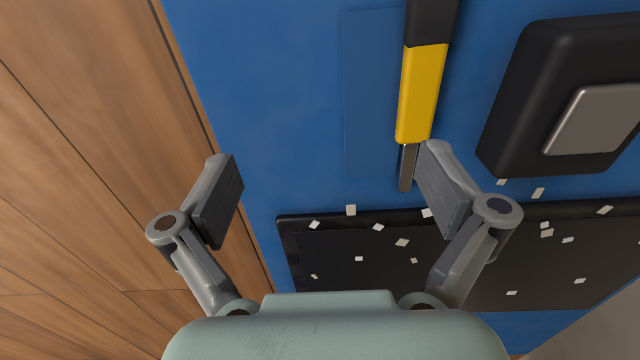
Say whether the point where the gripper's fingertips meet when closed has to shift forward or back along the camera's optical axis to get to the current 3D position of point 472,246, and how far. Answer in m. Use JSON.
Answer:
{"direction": "back", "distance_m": 0.058}

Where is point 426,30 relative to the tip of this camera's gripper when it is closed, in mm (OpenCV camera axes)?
(63, -84, 19)

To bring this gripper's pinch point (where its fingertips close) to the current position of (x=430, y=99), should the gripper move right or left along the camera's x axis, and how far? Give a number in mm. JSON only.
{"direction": "right", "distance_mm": 78}

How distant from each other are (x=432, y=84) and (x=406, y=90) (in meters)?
0.018

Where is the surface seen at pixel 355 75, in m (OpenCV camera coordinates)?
(0.026, -0.077, 0.183)

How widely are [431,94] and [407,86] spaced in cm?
2.0

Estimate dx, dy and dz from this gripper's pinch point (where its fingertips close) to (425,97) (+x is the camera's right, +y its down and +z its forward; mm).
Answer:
(74, -52, 47)

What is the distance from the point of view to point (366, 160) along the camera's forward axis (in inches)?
9.17

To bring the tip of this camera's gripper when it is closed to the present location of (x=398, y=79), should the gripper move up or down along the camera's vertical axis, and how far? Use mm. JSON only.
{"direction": "up", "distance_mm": 66}

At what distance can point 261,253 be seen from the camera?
350 mm

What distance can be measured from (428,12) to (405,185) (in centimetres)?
14.4

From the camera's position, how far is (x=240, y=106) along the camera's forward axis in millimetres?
202

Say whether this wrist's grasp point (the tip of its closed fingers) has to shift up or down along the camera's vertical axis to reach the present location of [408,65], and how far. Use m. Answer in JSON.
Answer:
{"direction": "up", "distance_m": 0.070}

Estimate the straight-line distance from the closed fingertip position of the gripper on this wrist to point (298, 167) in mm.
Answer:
109

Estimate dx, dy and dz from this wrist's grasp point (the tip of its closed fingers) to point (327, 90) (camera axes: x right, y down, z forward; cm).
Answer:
(0.2, -6.1, 5.7)

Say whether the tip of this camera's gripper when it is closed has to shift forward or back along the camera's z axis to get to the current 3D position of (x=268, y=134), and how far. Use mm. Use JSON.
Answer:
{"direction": "forward", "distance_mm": 82}

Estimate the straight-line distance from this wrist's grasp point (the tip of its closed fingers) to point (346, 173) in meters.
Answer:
0.109

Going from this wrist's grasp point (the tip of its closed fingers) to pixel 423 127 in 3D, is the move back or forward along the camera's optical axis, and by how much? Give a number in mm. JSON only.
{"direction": "forward", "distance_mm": 63}

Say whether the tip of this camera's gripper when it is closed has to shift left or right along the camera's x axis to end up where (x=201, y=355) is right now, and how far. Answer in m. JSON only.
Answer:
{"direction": "left", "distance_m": 0.027}

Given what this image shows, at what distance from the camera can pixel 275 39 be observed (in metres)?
0.171
